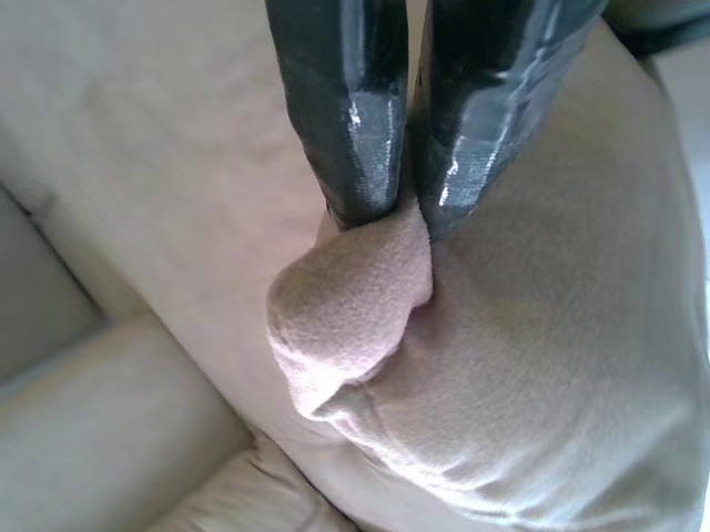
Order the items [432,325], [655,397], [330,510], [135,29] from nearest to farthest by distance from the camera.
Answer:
[432,325]
[655,397]
[135,29]
[330,510]

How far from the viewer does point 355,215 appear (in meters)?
0.076

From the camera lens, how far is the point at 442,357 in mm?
100

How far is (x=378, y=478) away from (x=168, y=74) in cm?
55.6

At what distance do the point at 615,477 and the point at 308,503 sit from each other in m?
0.751

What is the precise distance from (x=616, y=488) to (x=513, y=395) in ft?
0.234

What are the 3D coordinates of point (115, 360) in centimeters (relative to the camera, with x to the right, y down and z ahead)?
(-44.3, 17.1, 81.6)

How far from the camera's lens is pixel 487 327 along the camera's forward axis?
0.102m

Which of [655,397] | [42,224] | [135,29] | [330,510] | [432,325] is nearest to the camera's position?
[432,325]

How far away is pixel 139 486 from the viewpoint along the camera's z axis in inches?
31.94

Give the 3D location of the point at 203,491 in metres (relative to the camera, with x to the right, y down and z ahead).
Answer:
(-0.273, 0.404, 0.794)

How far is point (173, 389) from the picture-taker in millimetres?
838

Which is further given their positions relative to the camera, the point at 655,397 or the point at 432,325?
the point at 655,397

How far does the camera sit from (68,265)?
103.2 centimetres

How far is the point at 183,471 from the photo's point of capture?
2.728ft

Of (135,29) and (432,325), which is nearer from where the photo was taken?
(432,325)

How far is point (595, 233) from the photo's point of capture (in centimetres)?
11.9

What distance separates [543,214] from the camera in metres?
0.113

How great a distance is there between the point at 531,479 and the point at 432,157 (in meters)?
0.095

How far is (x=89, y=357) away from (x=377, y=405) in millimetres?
883

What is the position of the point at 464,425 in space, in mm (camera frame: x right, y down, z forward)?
(26, 36, 103)

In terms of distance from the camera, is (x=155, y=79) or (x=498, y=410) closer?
(x=498, y=410)

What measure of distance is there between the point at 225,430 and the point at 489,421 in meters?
0.858
